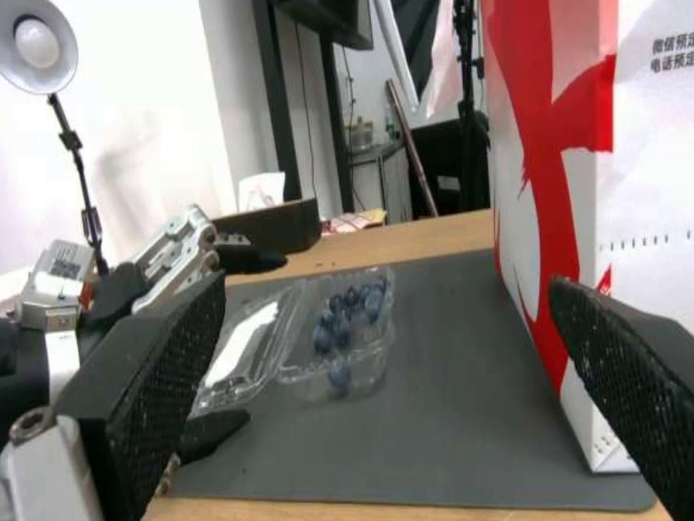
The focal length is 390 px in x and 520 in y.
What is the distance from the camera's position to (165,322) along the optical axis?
9.2cm

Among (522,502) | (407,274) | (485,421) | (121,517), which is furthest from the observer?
(407,274)

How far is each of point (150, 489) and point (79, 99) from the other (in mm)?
1144

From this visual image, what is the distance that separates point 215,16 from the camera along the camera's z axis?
90.9 cm

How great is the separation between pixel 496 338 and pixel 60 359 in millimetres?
318

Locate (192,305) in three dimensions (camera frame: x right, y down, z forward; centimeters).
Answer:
(-4.0, 0.9, 9.9)

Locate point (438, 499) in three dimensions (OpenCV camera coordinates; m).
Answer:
(0.051, 0.100, 0.212)

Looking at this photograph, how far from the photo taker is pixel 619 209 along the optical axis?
170mm

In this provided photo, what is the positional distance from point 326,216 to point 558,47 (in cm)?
121.5

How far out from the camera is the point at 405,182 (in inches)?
103.26

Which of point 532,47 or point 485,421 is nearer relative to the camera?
point 532,47

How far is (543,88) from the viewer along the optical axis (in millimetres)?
210

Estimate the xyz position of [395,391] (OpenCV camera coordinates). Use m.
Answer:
(0.039, 0.080, 0.313)

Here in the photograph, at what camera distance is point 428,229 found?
75.0 cm

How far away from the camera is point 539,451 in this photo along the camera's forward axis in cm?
22.6

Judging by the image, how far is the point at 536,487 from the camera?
0.669 ft

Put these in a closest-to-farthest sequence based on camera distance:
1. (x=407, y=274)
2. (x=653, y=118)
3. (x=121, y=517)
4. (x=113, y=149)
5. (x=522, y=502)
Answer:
(x=121, y=517), (x=653, y=118), (x=522, y=502), (x=407, y=274), (x=113, y=149)

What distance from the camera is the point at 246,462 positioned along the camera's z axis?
0.276 m

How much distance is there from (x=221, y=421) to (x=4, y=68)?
0.678 metres

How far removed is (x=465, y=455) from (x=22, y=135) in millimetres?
1280

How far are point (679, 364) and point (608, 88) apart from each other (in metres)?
0.120

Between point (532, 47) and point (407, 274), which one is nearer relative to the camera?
point (532, 47)

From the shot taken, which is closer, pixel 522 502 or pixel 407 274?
pixel 522 502
